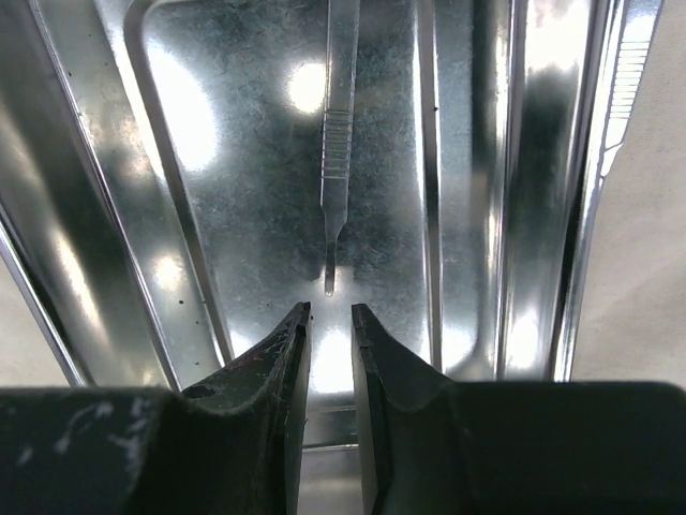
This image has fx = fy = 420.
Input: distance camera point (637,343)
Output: It's 17.4cm away.
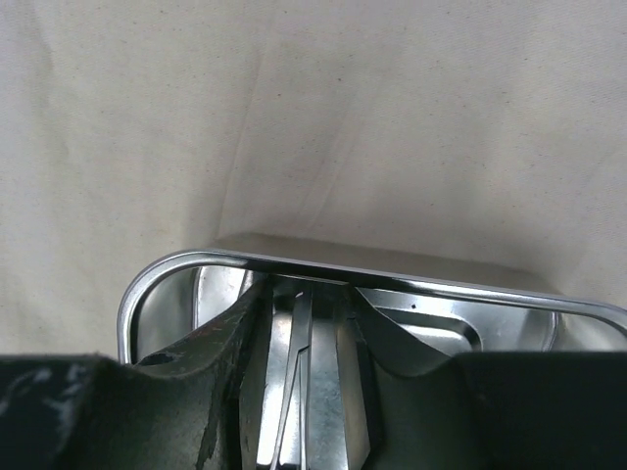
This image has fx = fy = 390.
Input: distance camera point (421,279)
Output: It's 10.4cm away.
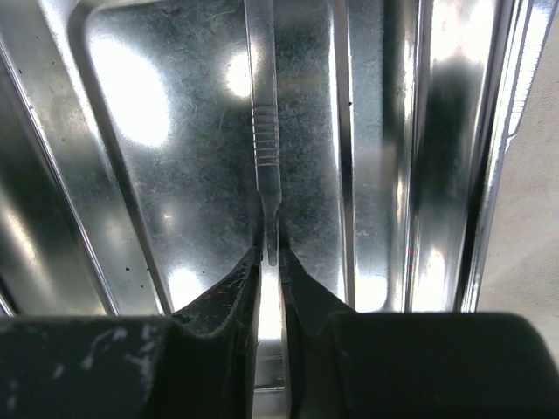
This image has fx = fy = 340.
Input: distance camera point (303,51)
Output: It's 11.6cm away.
